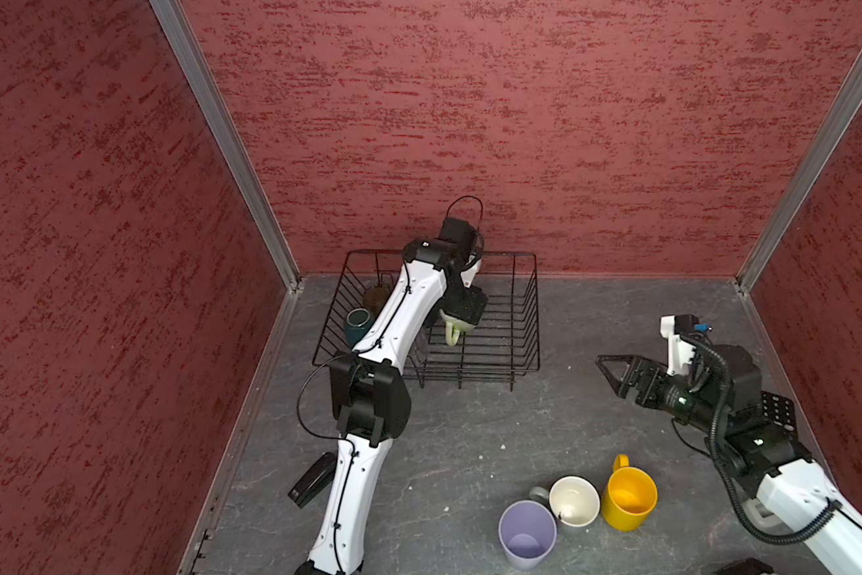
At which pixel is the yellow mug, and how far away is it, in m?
(629, 496), 0.864 m
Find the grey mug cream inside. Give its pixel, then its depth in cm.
(576, 499), 85.9 cm
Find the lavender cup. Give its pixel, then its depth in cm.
(527, 532), 83.1 cm
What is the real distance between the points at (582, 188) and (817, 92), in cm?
47.2
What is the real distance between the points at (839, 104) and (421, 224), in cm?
88.7
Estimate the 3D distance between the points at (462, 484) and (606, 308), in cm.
55.5
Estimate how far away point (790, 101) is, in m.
0.923
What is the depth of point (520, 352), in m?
1.075
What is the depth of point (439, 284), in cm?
71.8
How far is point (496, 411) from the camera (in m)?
1.000
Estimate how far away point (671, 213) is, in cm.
112.0
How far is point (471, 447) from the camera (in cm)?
94.1
